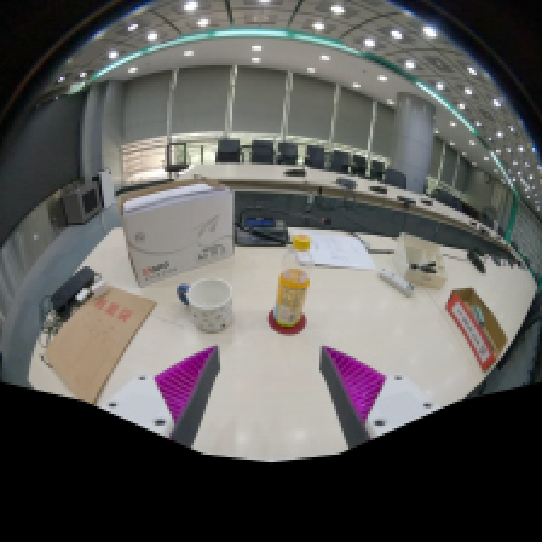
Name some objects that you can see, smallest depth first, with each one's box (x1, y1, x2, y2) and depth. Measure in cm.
1. yellow drink bottle: [273, 235, 315, 327]; 36.7 cm
2. white paper sheet: [123, 184, 213, 213]; 47.4 cm
3. white mug: [177, 278, 232, 331]; 48.5 cm
4. white cardboard box: [119, 179, 235, 286]; 49.5 cm
5. beige open box: [394, 232, 448, 288]; 70.5 cm
6. white paper sheet: [302, 232, 375, 269]; 74.9 cm
7. small grey cylinder: [390, 92, 436, 194]; 273.9 cm
8. black office chair: [385, 169, 406, 189]; 301.2 cm
9. black office chair: [165, 143, 189, 179]; 365.8 cm
10. black office chair: [215, 140, 242, 162]; 400.5 cm
11. black office chair: [252, 140, 276, 165]; 411.8 cm
12. black office chair: [276, 143, 298, 165]; 447.0 cm
13. black office chair: [305, 145, 327, 169]; 447.0 cm
14. black office chair: [329, 150, 351, 174]; 461.5 cm
15. black office chair: [351, 155, 368, 177]; 505.6 cm
16. black office chair: [370, 160, 385, 181]; 535.6 cm

